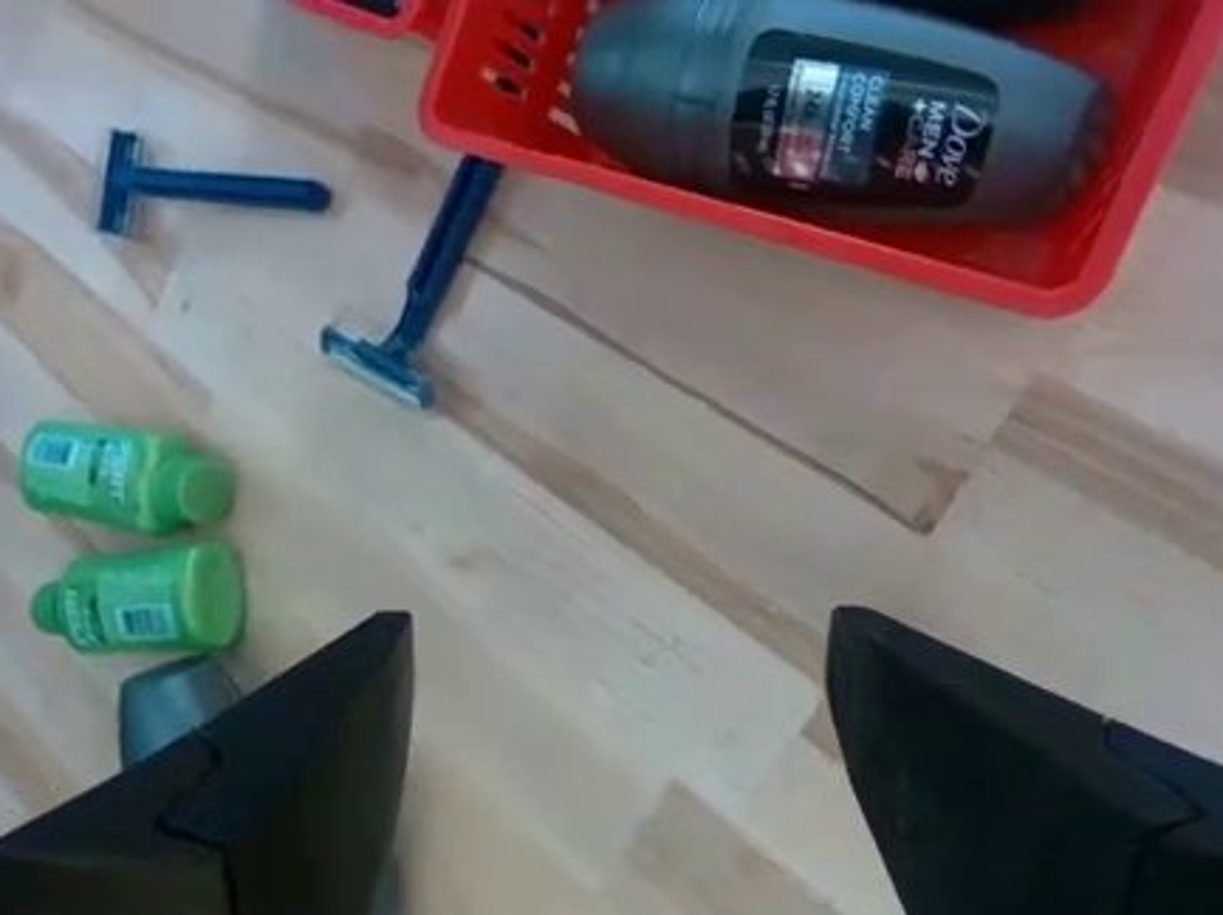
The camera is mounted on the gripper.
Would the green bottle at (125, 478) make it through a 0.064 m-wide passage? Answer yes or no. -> Yes
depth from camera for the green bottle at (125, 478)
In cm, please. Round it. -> That's 32 cm.
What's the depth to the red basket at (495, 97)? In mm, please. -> 225 mm or so.
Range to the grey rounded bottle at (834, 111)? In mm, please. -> The grey rounded bottle at (834, 111) sits about 186 mm away.
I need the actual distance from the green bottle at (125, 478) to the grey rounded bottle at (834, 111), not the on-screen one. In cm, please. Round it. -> Roughly 26 cm.
